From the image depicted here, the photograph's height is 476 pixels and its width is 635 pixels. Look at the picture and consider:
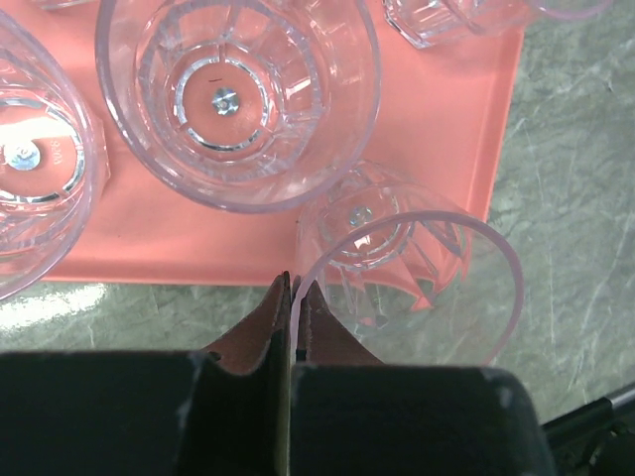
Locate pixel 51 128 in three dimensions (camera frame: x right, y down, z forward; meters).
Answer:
(-0.119, -0.050, 0.172)

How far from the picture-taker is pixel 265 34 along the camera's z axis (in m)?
0.192

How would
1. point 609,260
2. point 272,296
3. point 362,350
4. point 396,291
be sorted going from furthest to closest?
point 609,260 > point 396,291 > point 272,296 > point 362,350

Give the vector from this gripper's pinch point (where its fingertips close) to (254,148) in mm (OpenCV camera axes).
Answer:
(-27, -66, 56)

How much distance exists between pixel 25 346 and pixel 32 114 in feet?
0.368

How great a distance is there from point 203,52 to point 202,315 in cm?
13.8

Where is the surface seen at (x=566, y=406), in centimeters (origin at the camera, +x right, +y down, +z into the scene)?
(22.7, 15.0, 34.8)

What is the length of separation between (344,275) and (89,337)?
137 millimetres

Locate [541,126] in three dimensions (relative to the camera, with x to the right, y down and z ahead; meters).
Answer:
(0.158, -0.080, 0.270)

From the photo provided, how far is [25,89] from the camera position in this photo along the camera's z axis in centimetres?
16.7

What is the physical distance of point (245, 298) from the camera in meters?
0.224

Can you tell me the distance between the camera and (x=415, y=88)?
22.9cm

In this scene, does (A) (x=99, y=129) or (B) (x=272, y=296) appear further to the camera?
(A) (x=99, y=129)

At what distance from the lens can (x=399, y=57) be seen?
221 millimetres

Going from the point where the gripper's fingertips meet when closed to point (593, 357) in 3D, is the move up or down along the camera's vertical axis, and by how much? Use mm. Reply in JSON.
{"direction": "down", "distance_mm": 88}

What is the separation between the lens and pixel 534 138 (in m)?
0.271

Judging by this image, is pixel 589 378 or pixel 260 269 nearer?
pixel 260 269

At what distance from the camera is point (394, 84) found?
22.4 cm

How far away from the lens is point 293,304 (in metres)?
0.116

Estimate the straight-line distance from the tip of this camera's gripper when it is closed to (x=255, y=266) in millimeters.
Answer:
75

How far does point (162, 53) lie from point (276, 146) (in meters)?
0.068

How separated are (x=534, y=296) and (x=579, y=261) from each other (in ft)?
0.169

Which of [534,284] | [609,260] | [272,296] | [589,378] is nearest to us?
[272,296]

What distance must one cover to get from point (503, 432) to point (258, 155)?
192 millimetres

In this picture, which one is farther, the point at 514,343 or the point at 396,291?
the point at 514,343

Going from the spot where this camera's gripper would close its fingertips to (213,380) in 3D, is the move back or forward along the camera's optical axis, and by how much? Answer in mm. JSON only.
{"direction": "back", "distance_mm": 109}

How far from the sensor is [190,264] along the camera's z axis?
20.6cm
